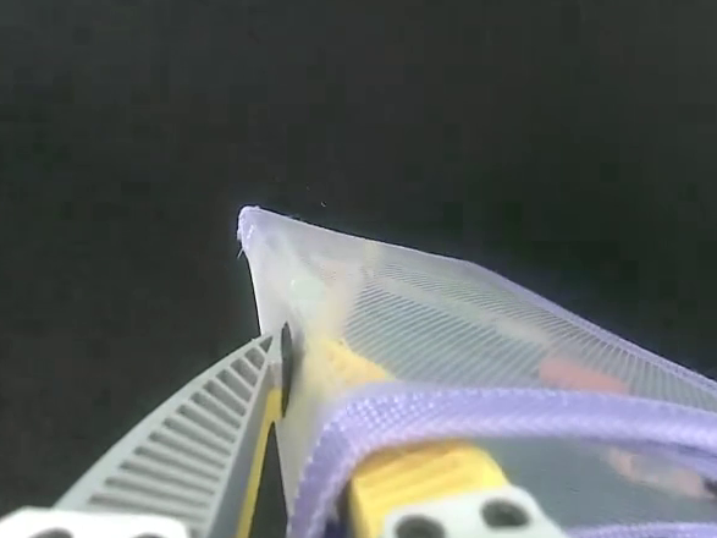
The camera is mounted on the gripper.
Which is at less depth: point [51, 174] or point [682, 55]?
Point [51, 174]
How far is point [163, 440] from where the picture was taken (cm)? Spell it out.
Nine centimetres
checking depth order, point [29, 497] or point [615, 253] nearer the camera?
Point [29, 497]
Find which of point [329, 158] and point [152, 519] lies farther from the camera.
Point [329, 158]
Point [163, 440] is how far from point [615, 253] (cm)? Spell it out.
Thirty centimetres
